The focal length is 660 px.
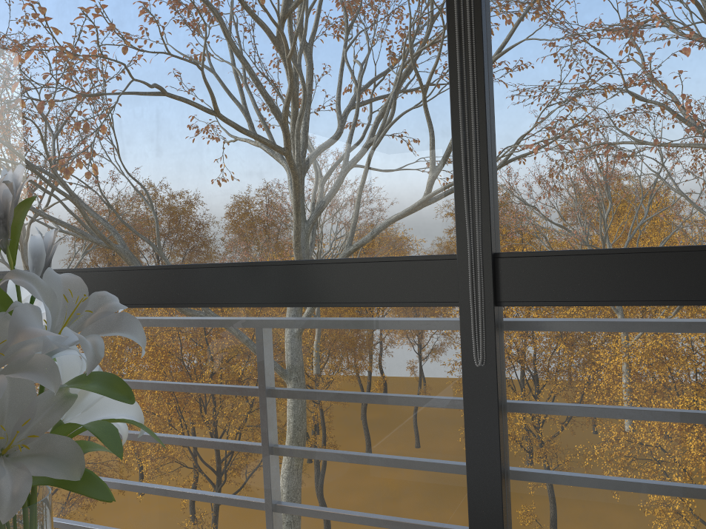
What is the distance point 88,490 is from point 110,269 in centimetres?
66

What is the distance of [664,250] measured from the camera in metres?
1.03

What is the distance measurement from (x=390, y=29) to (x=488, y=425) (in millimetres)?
2506

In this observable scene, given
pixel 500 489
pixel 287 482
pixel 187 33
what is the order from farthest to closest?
pixel 287 482, pixel 187 33, pixel 500 489

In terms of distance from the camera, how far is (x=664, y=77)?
270cm

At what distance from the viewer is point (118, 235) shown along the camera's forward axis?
1280 cm

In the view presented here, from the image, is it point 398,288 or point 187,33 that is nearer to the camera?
point 398,288

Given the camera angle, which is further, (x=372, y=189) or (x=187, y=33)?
(x=187, y=33)

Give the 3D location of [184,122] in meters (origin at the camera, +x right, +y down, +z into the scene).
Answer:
(-0.90, -0.76, 3.49)

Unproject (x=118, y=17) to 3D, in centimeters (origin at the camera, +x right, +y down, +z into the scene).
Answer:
(-125, -133, 352)

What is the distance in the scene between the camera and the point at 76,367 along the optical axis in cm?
110

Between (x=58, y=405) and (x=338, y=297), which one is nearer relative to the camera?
(x=58, y=405)

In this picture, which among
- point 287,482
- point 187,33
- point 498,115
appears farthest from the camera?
point 287,482

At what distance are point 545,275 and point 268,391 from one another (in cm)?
417

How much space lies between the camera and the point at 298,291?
130 cm

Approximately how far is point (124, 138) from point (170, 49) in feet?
1.78

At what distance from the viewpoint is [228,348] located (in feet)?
107

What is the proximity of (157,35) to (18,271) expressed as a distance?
2864mm

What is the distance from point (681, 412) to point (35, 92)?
4.12m

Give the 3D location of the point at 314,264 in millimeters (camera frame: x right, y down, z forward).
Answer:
(-75, 0, 1284)

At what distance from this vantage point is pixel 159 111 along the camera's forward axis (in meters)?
3.51

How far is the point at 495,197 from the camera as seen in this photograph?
4707mm

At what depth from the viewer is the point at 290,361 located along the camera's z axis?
1369 centimetres
